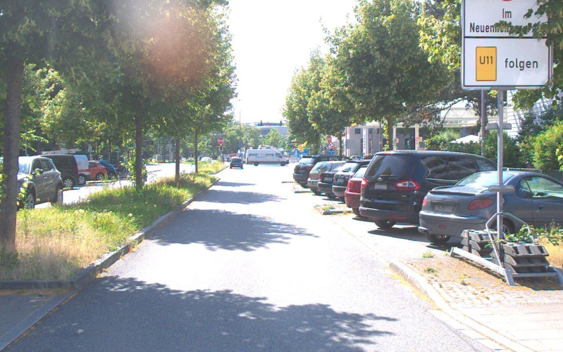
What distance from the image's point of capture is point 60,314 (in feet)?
19.6

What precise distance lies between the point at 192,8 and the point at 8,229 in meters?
4.05

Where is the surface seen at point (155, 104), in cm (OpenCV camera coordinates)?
(-371, -201, 1886)

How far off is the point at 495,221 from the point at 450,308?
4576 mm

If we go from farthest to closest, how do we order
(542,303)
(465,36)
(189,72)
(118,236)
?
(189,72)
(118,236)
(465,36)
(542,303)

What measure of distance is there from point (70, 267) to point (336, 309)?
10.2ft

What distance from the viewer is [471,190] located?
1081 centimetres

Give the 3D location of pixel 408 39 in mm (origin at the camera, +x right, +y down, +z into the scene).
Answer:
(3718, -3797, 18748)

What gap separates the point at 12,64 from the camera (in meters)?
8.87

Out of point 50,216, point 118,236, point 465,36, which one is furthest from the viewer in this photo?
point 50,216

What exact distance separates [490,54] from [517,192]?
10.7 ft

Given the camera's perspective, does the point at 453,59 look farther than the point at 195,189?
No

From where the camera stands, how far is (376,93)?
19.1 metres

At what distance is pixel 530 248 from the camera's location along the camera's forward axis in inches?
313

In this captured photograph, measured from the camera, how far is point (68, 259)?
26.1ft

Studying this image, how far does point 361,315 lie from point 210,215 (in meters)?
10.4

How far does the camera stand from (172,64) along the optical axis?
1799 centimetres

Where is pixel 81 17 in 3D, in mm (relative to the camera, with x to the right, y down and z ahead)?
(-2499, -1888, 7984)

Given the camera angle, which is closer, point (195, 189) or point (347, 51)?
point (347, 51)

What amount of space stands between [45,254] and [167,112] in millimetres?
10984

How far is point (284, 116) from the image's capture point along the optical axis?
141ft

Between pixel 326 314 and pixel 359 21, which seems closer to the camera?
pixel 326 314

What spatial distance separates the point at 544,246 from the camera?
8011 millimetres
